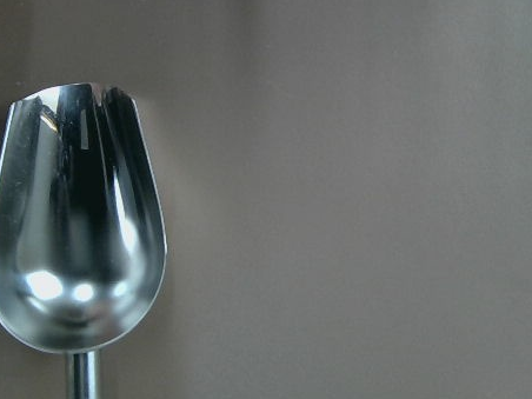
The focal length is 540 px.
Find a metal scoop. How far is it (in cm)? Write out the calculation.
Pixel: (74, 255)
Edges: (60, 352), (99, 86)
Size in the image = √((99 - 60)² + (352 - 86)²) = 269 px
Actual size ≈ 14.8 cm
Distance = focal length · actual size / size in the image = 540 · 14.8 / 269 = 29.7 cm
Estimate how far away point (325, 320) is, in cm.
34.1
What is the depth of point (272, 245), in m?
0.34
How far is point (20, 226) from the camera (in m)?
0.30
